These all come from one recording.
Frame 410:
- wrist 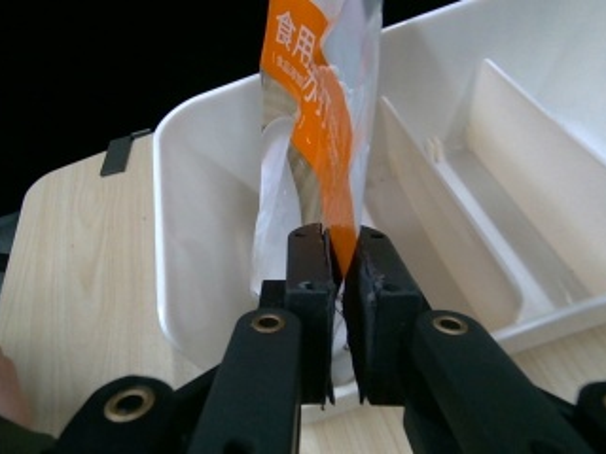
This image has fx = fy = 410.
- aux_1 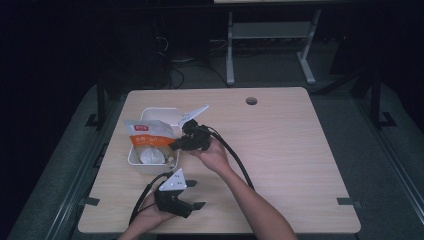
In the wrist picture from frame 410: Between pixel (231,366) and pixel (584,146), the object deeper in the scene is pixel (584,146).
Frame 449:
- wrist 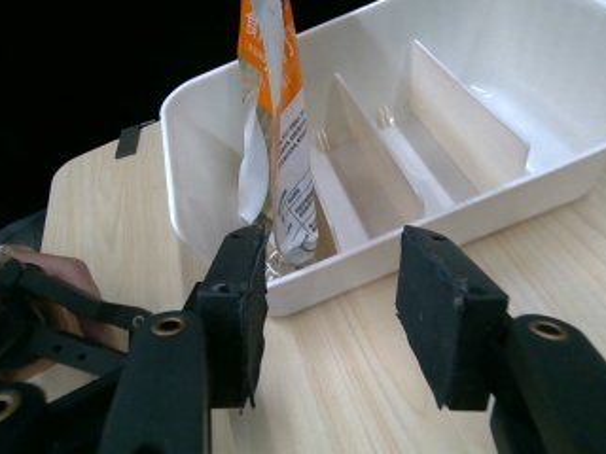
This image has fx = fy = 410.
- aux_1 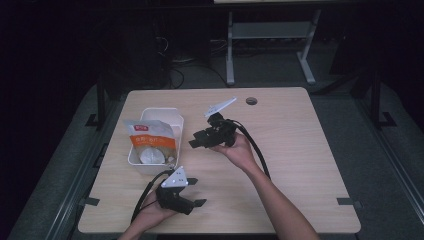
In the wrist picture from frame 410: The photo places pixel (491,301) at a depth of 18.4 centimeters.
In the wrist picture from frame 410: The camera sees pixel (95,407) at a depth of 5.5 centimeters.
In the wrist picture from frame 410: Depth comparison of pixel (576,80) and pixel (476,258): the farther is pixel (576,80).
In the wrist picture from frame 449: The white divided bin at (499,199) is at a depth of 20.8 centimeters.
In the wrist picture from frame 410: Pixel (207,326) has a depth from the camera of 15.3 centimeters.
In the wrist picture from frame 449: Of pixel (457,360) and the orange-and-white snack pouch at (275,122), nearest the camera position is pixel (457,360).
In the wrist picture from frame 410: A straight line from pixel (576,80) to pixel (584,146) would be 9.2 centimeters long.
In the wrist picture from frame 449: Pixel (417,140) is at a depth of 30.4 centimeters.
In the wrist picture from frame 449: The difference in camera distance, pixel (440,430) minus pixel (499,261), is -4.1 centimeters.
